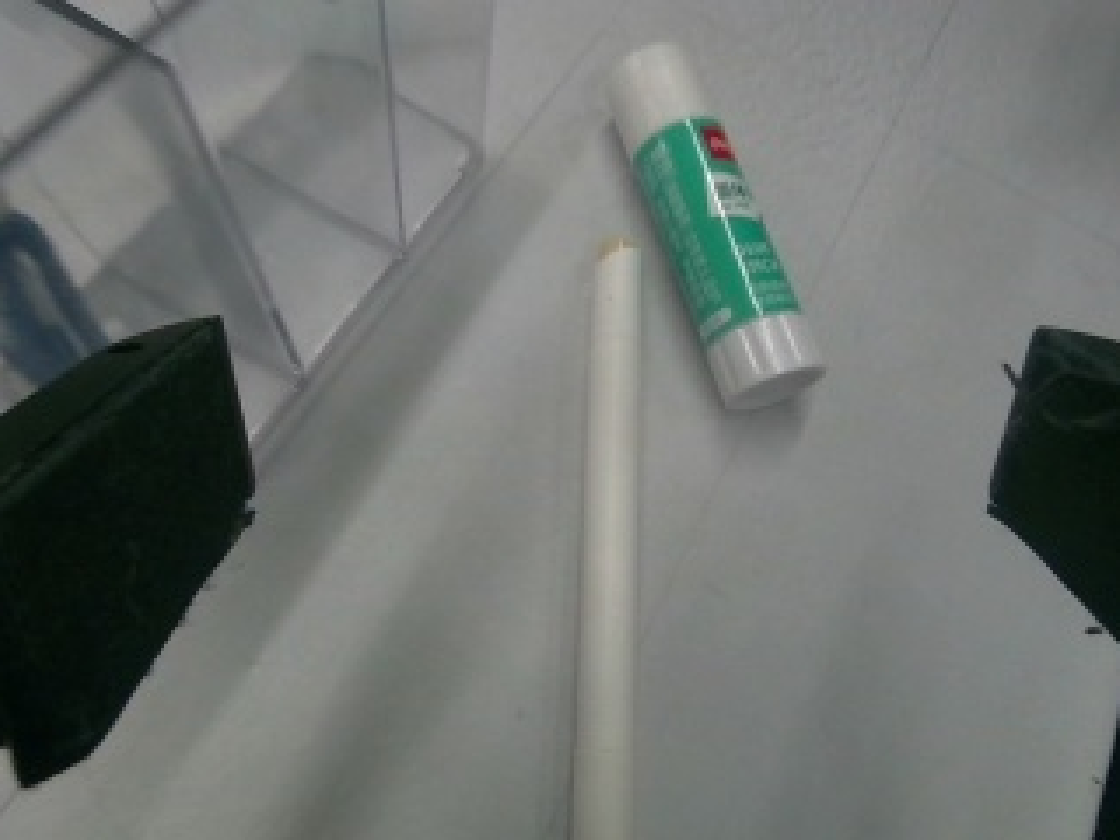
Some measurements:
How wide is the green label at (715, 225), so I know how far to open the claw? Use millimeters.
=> 23 millimeters.
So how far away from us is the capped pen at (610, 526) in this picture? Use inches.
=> 6.5 inches.
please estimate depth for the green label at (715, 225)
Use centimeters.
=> 18.0 centimeters.
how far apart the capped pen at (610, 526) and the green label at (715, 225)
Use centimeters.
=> 7.5 centimeters.
